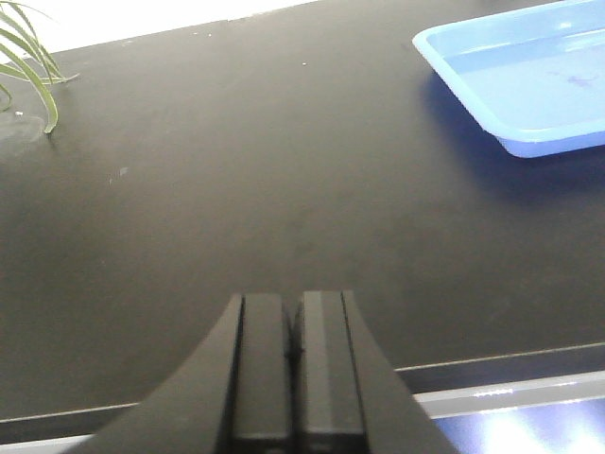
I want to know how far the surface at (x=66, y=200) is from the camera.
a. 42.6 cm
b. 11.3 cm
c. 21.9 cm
a
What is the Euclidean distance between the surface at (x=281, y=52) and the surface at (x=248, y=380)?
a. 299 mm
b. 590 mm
b
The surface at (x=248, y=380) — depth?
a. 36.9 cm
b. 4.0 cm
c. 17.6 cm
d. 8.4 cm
d
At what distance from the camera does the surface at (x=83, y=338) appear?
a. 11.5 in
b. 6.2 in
a
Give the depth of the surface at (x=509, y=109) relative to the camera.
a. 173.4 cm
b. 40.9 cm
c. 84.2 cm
b
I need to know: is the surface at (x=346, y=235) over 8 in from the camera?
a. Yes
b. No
a
